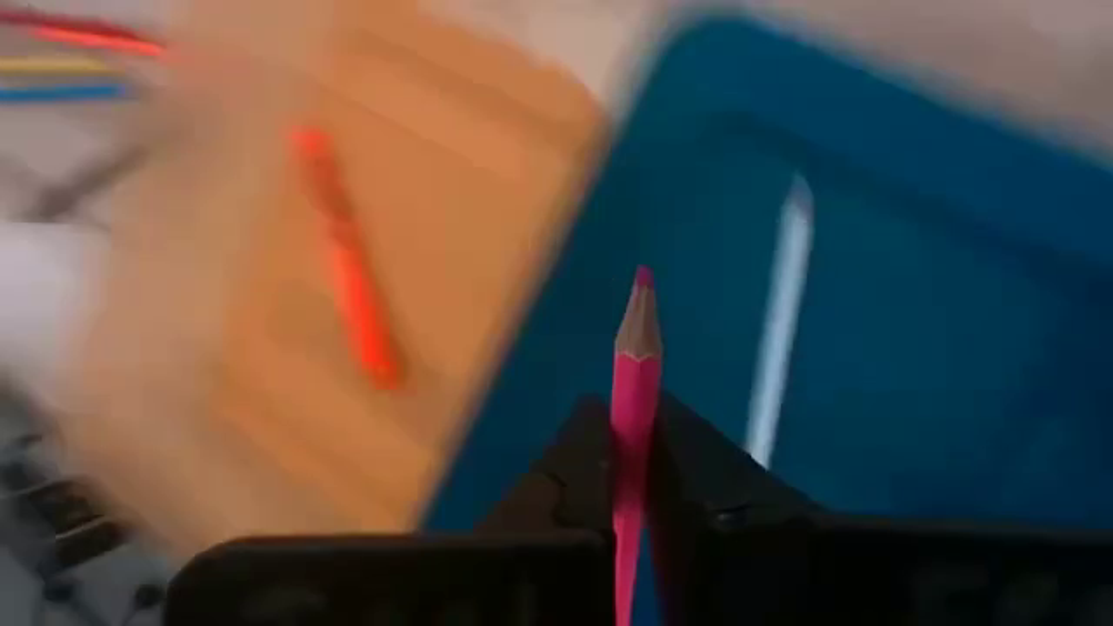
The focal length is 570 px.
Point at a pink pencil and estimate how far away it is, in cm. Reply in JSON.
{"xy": [635, 388], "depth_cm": 8.4}
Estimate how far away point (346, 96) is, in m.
0.27
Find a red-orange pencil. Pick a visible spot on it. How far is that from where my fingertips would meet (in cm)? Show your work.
Where the fingertips would meet: pixel (612, 412), depth ≈ 10.9 cm
Red-orange pencil: pixel (366, 315), depth ≈ 27.3 cm
Forward = object depth - fingertip depth = 27.3 - 10.9 = 16.4 cm
Right of the fingertips ≈ -10.3 cm
Down from the fingertips ≈ -1.9 cm
Total distance = sqrt(forward^2 + right^2 + down^2) = sqrt(16.4^2 + (-10.3)^2 + (-1.9)^2) = 19.5 cm
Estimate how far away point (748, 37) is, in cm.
21.1
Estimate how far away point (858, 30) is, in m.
0.20
